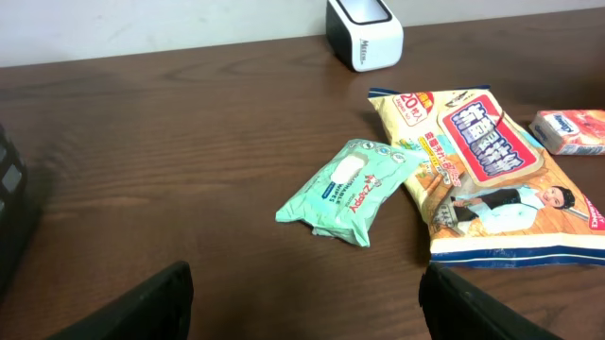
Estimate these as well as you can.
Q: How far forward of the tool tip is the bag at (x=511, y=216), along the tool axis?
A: The bag at (x=511, y=216) lies ahead of the gripper tips, along the gripper axis, by 103 millimetres.
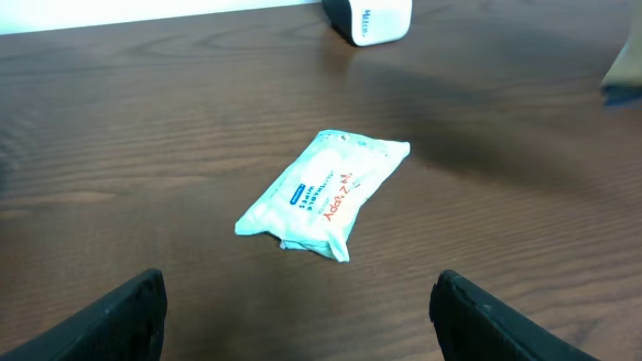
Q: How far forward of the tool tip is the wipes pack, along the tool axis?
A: The wipes pack lies ahead of the gripper tips, along the gripper axis, by 135 millimetres.
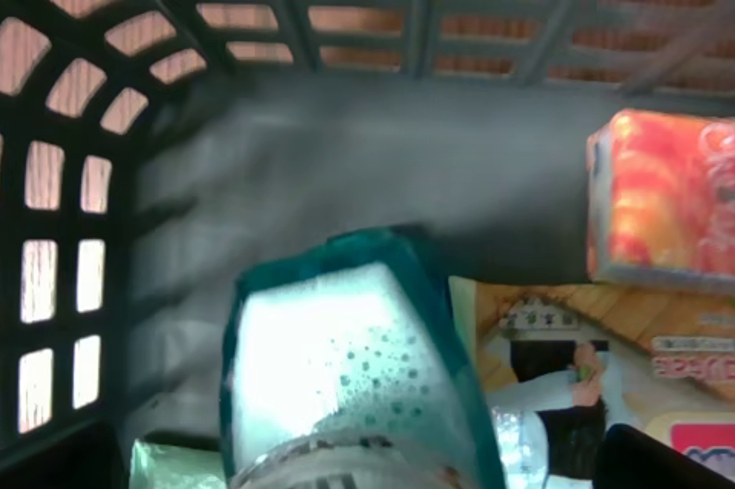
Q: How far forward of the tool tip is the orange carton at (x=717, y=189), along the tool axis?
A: The orange carton lies ahead of the gripper tips, along the gripper axis, by 77 millimetres.
